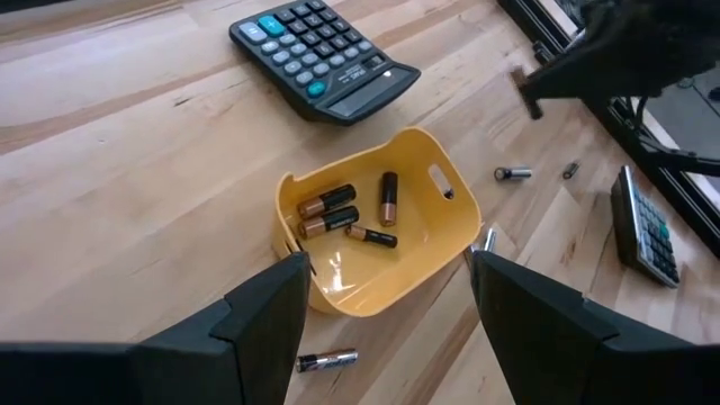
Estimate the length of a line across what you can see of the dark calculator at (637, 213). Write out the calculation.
Physical size ≈ 14.6 cm
Endpoints: (627, 167), (651, 278)
Size in pixels = √((651 - 627)² + (278 - 167)²) = 114 px
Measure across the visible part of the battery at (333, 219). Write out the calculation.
Physical size ≈ 5.0 cm
Endpoints: (300, 232), (357, 211)
Size in pixels = √((357 - 300)² + (232 - 211)²) = 61 px
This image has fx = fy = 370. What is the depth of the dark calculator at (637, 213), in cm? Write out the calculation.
Depth = focal length · physical size / size in pixels = 370 · 14.6 / 114 = 47.4 cm
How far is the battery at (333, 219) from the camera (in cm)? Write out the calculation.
Depth = focal length · physical size / size in pixels = 370 · 5.0 / 61 = 30.3 cm
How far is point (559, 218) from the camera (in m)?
0.441
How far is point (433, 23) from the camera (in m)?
0.479
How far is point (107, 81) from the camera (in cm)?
26.2
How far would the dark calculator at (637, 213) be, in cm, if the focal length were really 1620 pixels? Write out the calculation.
Depth = focal length · physical size / size in pixels = 1620 · 14.6 / 114 = 207.5 cm
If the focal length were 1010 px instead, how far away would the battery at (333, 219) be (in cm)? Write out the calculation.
Depth = focal length · physical size / size in pixels = 1010 · 5.0 / 61 = 82.8 cm
